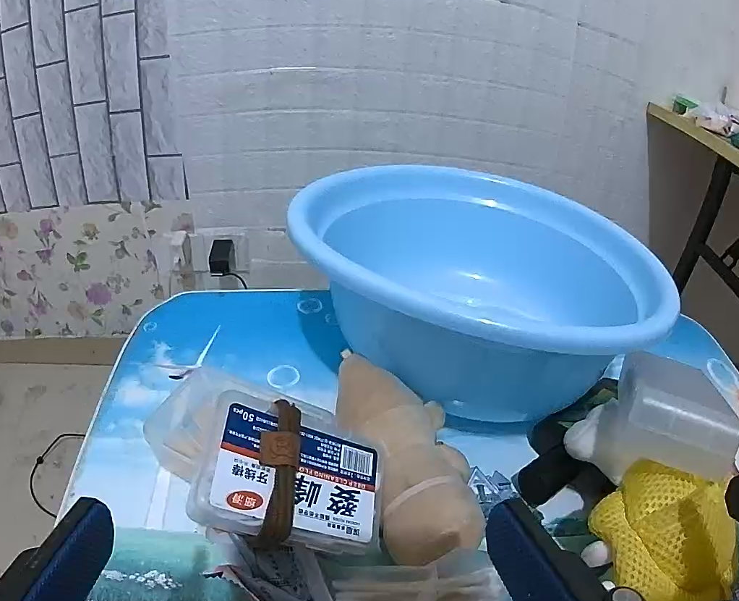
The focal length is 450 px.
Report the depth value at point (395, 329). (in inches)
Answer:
8.8 in
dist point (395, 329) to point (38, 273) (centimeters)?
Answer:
99.0 cm
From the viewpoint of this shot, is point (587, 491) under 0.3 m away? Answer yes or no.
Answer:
yes
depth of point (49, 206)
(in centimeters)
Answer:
74.3 cm
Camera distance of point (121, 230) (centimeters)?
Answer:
80.5 cm
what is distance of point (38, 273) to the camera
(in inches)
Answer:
32.7 in
